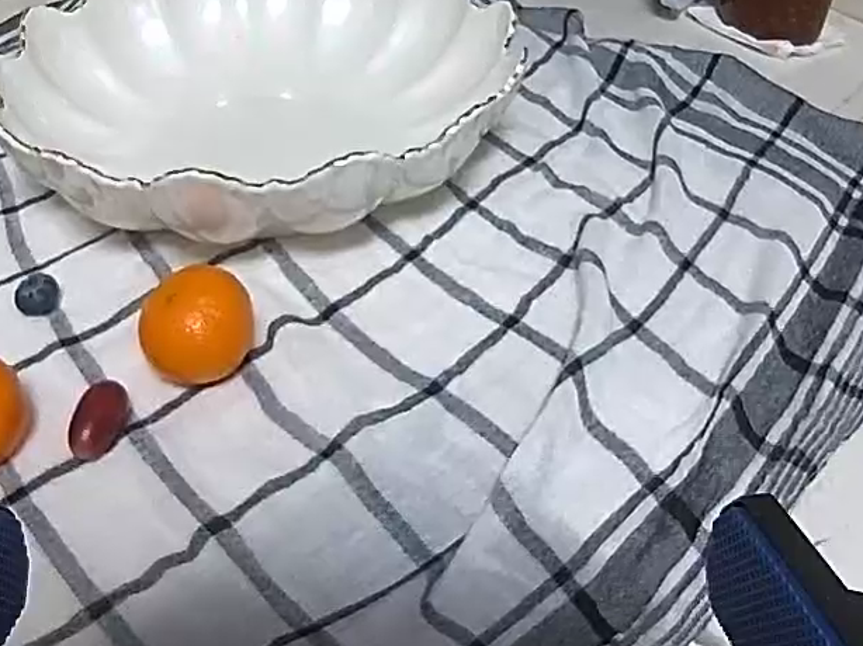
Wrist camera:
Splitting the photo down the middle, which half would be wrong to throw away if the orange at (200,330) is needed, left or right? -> left
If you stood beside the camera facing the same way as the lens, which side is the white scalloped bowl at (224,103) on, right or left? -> left
